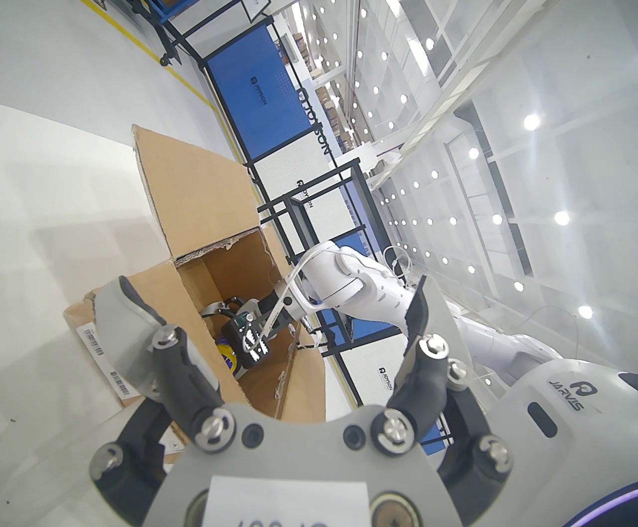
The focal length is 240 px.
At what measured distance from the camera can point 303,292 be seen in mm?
391

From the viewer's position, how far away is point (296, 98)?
3.00 meters

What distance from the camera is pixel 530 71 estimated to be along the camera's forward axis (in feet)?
9.83

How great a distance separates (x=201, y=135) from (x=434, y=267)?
244.91 inches

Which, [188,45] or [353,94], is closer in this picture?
[188,45]

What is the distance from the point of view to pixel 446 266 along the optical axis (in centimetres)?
618.8

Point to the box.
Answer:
[199,198]

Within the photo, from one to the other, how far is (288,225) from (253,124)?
142.8 centimetres

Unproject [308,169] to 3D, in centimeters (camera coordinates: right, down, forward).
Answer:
(5.1, -129.2, 312.4)

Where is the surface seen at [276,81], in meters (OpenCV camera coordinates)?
(-0.369, -2.414, 2.998)

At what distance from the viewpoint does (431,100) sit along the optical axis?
4137mm

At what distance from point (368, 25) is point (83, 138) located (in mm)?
6187

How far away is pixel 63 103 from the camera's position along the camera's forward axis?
1042mm

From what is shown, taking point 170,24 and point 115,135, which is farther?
point 170,24

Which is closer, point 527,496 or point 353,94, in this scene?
point 527,496

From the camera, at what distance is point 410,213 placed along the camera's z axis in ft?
20.98

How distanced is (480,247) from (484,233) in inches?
13.02

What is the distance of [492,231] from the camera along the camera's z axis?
4.63 m
